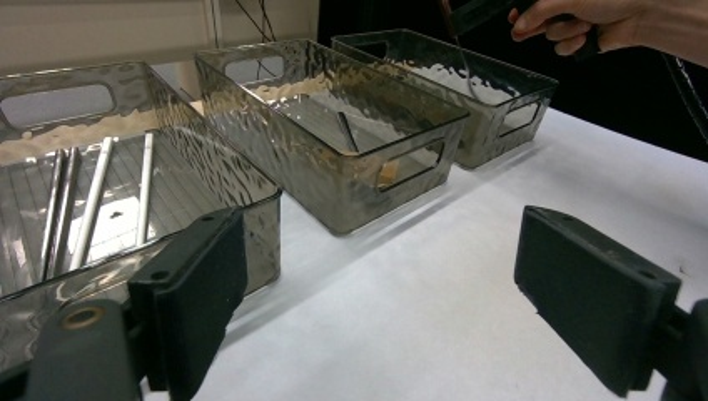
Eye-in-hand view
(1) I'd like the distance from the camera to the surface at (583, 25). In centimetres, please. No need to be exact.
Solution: Approximately 35 cm.
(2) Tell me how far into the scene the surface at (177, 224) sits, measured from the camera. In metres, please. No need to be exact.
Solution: Depth: 0.29 m.
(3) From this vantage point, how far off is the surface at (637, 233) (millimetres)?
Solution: Estimated at 340 mm.
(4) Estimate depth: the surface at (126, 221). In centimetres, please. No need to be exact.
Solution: About 28 cm from the camera.
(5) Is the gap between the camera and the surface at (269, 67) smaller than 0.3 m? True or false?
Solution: false
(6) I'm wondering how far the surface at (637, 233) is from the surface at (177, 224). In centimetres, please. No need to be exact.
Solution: Around 41 cm, point to point.
